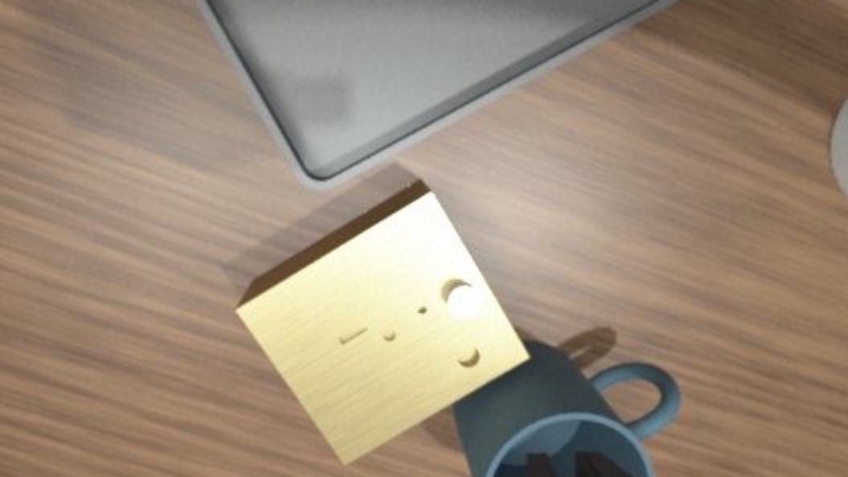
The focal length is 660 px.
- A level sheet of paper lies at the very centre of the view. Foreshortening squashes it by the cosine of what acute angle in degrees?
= 13
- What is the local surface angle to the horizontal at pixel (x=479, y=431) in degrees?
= 90
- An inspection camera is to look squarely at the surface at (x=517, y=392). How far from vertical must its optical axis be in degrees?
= 90
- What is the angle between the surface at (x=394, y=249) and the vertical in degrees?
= 90
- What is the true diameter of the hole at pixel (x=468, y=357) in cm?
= 1.2
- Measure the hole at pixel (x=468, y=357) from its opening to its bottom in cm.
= 0.7
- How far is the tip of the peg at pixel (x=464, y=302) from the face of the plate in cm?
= 1.2
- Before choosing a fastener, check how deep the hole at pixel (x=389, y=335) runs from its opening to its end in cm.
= 0.4
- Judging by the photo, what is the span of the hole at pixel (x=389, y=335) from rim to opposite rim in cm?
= 0.6
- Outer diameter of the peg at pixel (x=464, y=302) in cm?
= 1.6
